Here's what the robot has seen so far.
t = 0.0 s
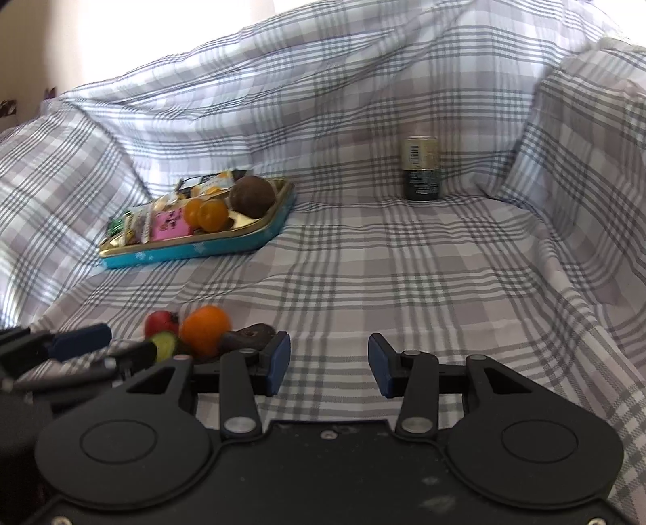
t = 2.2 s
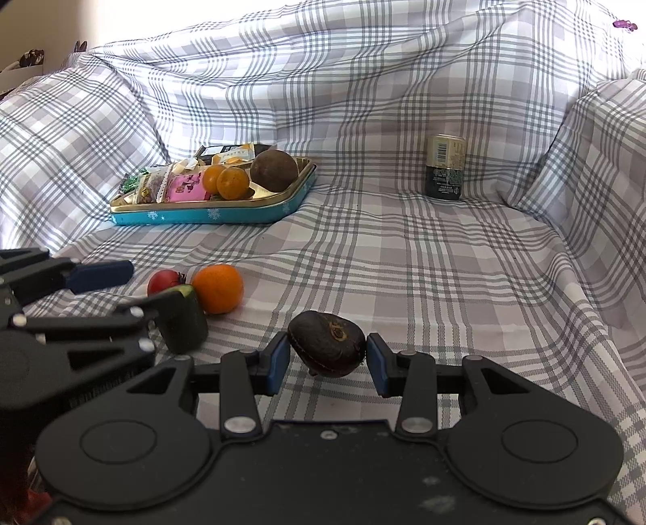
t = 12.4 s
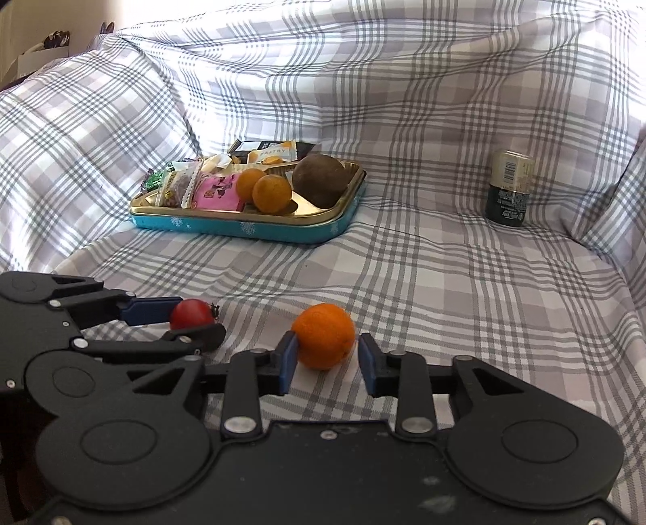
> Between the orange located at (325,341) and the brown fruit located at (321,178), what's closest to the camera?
The nearer one is the orange.
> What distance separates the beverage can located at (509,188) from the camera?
The depth is 0.322 m.
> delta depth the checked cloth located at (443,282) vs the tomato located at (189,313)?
Looks like 0.064 m.
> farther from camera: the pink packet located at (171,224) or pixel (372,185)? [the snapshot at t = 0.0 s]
Pixel (372,185), I'd say.
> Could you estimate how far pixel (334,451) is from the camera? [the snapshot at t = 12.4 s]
I'd say 0.050 m.
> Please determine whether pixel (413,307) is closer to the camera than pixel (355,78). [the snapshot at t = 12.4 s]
yep
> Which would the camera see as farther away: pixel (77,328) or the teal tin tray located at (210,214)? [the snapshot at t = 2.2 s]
Probably the teal tin tray located at (210,214).
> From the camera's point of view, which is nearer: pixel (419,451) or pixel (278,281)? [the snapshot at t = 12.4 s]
Pixel (419,451), it seems.
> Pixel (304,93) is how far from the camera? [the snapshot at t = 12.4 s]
The camera is 0.370 m from pixel (304,93).
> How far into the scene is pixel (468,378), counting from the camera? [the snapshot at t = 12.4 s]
It's about 0.074 m away.
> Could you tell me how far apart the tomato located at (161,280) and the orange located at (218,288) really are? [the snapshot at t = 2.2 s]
Straight line: 0.055 m.
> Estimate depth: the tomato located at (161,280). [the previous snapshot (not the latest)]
Around 0.215 m.
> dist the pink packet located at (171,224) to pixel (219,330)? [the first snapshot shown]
Estimated: 0.227 m.
